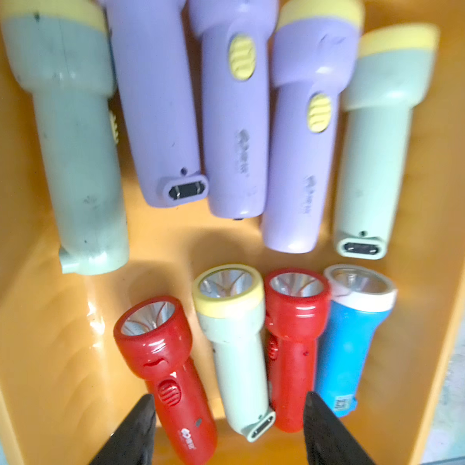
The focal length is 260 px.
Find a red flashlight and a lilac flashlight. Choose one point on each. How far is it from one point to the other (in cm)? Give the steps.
Red flashlight: at (298, 289), depth ≈ 17.2 cm
Lilac flashlight: at (319, 30), depth ≈ 12.4 cm
Gap in the image plane ≈ 12.3 cm
Depth gap = 17.2 - 12.4 = 4.8 cm
Straight-line distance = √(gap in the image plane² + depth gap²) = √(12.3² + 4.8²) = 13.2 cm
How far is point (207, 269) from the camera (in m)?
0.181
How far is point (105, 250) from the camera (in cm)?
14.5
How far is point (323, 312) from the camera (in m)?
0.165
